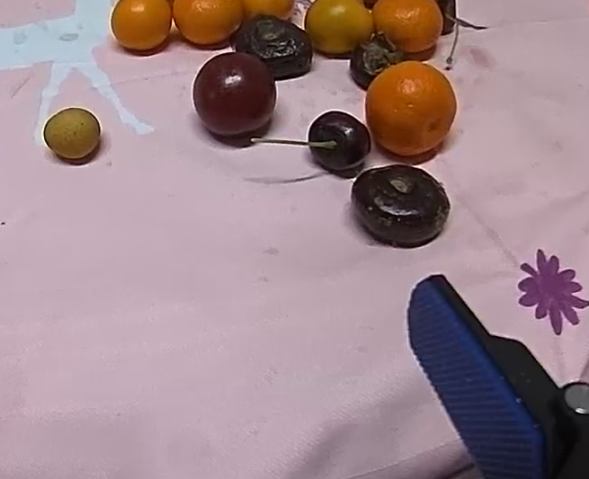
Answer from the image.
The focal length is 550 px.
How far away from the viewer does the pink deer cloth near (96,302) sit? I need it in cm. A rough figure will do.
21 cm.

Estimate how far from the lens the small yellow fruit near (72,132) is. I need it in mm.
247 mm.

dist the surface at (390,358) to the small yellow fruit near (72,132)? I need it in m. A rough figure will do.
0.18 m.

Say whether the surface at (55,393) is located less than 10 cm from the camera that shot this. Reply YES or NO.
NO.

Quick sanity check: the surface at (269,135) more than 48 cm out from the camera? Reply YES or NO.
NO.

